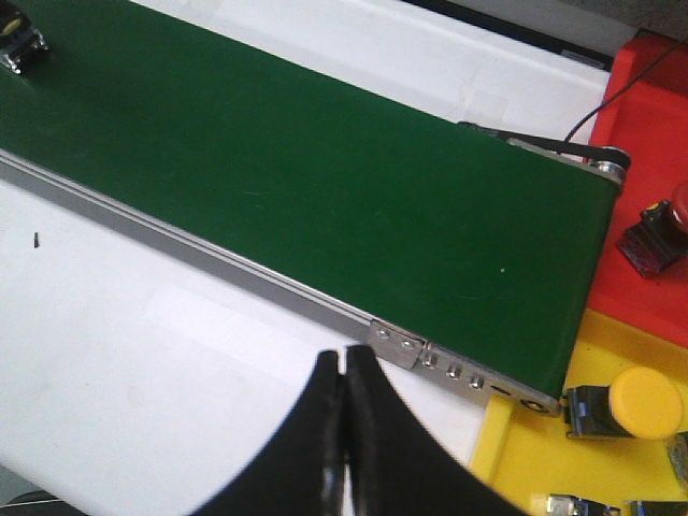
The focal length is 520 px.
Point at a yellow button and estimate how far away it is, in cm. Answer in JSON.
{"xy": [646, 403], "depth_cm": 27.6}
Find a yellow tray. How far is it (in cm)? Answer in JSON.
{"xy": [524, 457], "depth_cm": 33.7}
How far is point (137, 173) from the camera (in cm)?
34.2
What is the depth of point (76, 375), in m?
0.359
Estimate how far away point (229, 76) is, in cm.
37.3
